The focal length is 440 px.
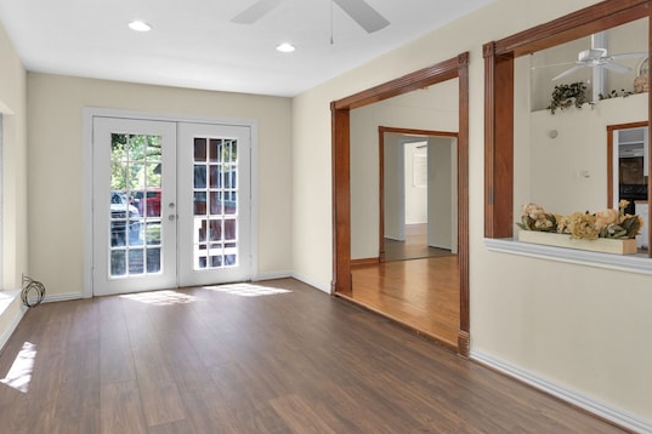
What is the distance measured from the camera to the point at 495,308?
3015 millimetres

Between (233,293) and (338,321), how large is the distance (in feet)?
5.17

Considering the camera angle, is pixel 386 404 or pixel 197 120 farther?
pixel 197 120

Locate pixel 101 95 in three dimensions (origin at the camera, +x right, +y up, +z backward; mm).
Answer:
(-2528, 1376, -4924)

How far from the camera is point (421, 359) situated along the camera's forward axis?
3.18 meters

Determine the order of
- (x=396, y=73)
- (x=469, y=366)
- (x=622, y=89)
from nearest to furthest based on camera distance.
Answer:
(x=469, y=366) → (x=396, y=73) → (x=622, y=89)

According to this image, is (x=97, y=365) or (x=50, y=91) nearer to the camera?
(x=97, y=365)

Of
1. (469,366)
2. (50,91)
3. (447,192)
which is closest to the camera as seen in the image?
(469,366)

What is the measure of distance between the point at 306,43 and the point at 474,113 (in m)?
1.55

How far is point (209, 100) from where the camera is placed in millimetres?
5479

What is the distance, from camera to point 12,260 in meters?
3.92

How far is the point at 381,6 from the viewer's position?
9.87 ft

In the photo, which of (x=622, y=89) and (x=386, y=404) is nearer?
(x=386, y=404)

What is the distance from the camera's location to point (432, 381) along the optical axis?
9.27 ft

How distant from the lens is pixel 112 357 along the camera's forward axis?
322cm

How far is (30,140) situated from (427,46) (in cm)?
412

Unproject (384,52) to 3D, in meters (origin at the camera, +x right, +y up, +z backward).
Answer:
(0.54, 1.51, -4.02)

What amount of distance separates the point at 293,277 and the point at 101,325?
260cm

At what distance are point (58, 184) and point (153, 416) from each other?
3382 mm

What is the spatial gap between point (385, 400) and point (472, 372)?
0.74 meters

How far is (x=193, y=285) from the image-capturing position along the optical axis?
551 cm

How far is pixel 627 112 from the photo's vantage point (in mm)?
5630

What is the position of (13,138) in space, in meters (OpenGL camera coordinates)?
(-2.79, 0.70, -3.92)
